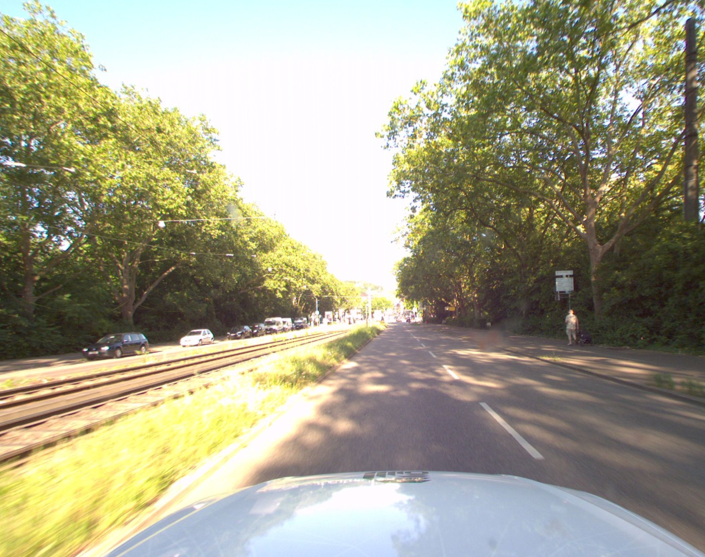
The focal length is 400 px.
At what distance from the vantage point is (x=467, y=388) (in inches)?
327

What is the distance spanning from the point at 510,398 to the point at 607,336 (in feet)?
43.5

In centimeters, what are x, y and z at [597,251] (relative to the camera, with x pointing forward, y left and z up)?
(1903, -1222, 131)

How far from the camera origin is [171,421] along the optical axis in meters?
4.93

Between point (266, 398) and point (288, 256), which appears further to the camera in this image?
point (288, 256)

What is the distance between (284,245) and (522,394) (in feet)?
184

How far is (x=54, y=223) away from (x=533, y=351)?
88.0ft

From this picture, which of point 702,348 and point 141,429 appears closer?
point 141,429

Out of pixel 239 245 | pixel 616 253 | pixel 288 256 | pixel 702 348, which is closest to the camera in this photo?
pixel 702 348

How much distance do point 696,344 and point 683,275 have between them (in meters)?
2.31

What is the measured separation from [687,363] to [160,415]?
12.2 meters

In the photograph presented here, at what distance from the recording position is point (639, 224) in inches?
776

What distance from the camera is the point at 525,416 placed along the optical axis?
5.72 m

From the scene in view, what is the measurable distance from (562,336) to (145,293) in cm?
3669

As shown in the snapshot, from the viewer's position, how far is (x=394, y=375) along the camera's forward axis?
10.5 meters

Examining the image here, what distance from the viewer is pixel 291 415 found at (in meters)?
6.43

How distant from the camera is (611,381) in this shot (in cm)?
864

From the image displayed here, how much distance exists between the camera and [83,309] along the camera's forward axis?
27.8 m

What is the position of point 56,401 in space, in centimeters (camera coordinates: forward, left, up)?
(792, 550, -232)

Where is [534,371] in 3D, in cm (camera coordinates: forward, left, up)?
(1056, -510, -256)

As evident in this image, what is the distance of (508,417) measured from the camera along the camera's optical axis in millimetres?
5759

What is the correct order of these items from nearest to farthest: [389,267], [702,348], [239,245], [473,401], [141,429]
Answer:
1. [141,429]
2. [473,401]
3. [702,348]
4. [239,245]
5. [389,267]
